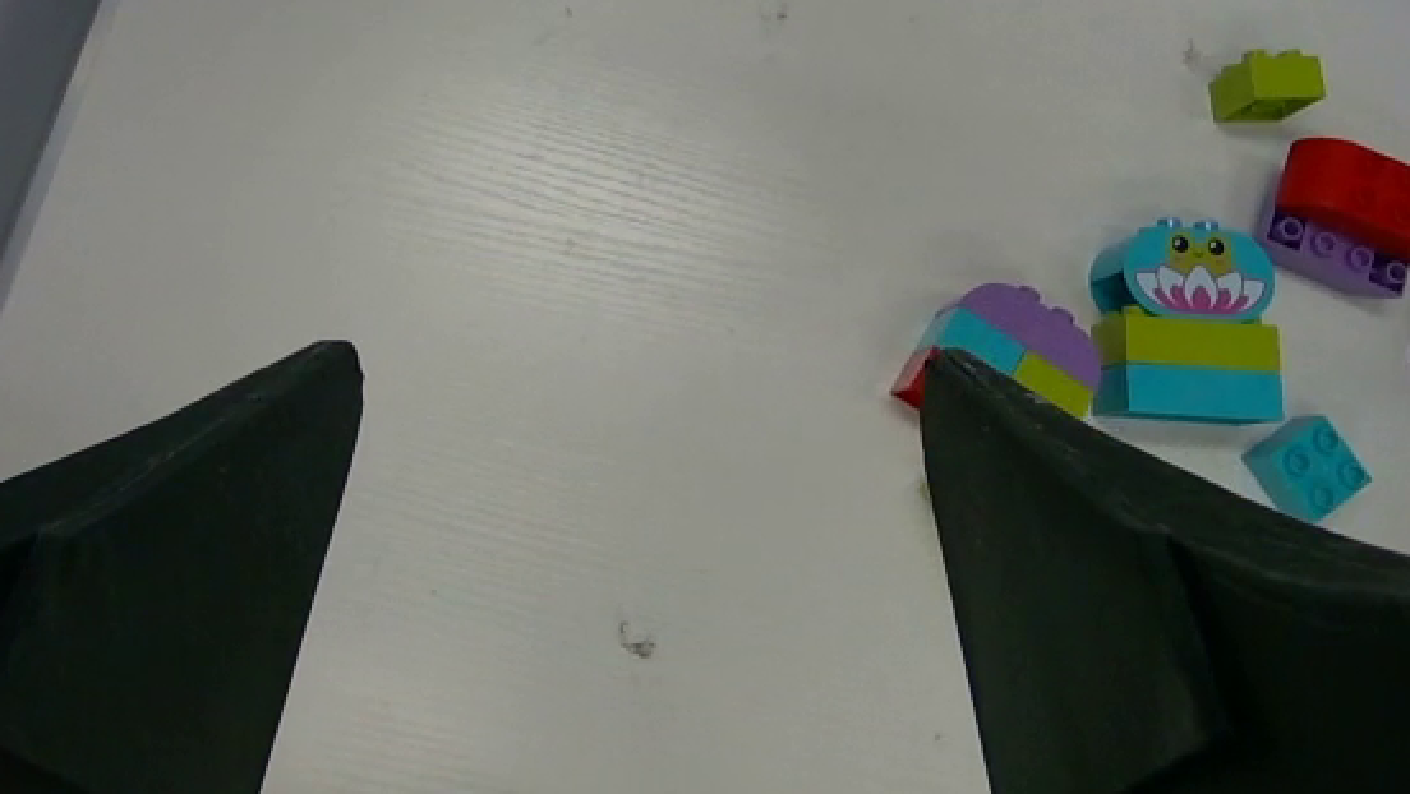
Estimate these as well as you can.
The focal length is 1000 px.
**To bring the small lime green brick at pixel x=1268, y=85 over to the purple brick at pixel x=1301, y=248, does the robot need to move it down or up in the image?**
Down

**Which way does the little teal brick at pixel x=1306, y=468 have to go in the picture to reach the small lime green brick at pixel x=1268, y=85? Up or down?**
Up

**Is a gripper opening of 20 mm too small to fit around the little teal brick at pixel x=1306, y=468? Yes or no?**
Yes

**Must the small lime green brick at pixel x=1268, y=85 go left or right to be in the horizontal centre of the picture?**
Left

